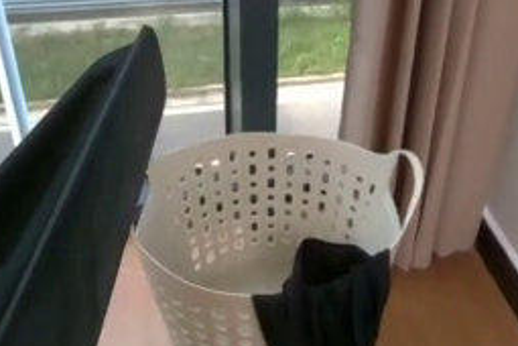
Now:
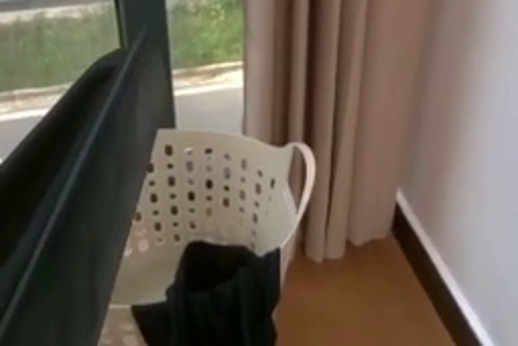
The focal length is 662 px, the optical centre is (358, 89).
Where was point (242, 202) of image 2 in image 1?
[338, 206]
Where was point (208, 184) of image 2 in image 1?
[305, 187]
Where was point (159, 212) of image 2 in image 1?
[257, 213]
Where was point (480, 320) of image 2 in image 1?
out of view
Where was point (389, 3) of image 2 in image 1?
[494, 20]
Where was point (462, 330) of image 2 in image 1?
out of view
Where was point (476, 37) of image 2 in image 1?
out of view
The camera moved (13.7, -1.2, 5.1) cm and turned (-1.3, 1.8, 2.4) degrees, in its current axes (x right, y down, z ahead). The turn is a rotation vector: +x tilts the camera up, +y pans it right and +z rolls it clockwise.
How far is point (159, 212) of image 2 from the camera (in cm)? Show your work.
Same point in image 1: (257, 213)
Lens distortion: small
Without the rotation = (257, 213) rotated by (1.3, -1.8, -2.4) degrees = (241, 203)
Parallax in x = 241 - 159 = 82 px
Pixels from centre = 241 - 358 = -117 px
Depth = (focal length * move right - pixels from centre * move ahead) / parallax = (662 * 13.7 - (-117) * 5.1) / 82 = (9069.4 - (-596.7)) / 82 = 9666.1 / 82 = 117.9 cm
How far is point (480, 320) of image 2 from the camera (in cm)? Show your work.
Same point in image 1: out of view, so can't triangulate
Depth ~ 109.2 cm
